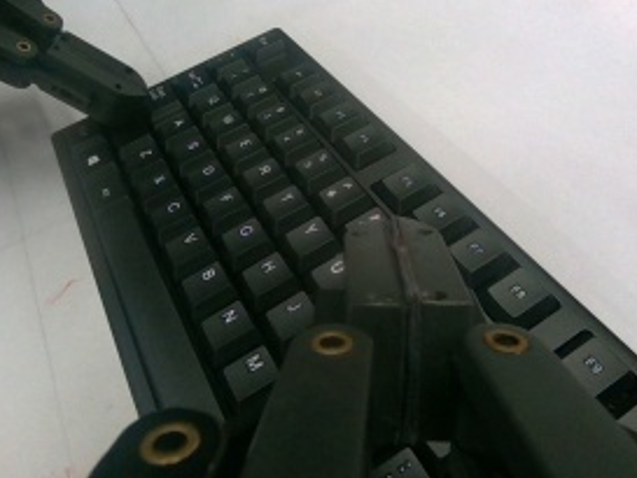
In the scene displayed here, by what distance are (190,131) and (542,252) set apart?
5.98 inches

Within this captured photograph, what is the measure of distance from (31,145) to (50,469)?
17.1cm

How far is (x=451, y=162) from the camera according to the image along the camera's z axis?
0.701 ft

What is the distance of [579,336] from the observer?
139 mm

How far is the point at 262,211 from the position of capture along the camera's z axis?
0.19m

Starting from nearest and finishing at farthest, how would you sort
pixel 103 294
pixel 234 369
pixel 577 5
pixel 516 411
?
1. pixel 516 411
2. pixel 234 369
3. pixel 103 294
4. pixel 577 5

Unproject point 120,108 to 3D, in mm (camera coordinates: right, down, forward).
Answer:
(-85, -57, 222)

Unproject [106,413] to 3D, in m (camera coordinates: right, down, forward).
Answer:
(-0.070, 0.058, 0.171)

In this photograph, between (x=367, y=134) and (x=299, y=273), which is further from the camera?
(x=367, y=134)

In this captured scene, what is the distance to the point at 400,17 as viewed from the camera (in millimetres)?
287

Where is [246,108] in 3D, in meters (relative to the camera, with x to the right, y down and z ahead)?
(-0.032, -0.058, 0.226)

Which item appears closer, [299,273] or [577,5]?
[299,273]

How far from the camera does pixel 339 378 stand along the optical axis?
0.213ft

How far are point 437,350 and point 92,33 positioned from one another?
332 mm

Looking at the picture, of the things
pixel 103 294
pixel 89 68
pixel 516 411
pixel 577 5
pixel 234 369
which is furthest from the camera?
pixel 577 5

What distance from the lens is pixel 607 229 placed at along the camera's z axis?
7.18 inches

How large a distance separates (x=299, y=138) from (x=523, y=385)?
15.9cm

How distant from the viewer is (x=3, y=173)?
0.26 metres

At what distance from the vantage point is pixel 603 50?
24.5cm

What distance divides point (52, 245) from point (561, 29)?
27.0 cm

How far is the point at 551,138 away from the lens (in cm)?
21.3

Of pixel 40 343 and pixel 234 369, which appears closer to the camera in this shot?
pixel 234 369
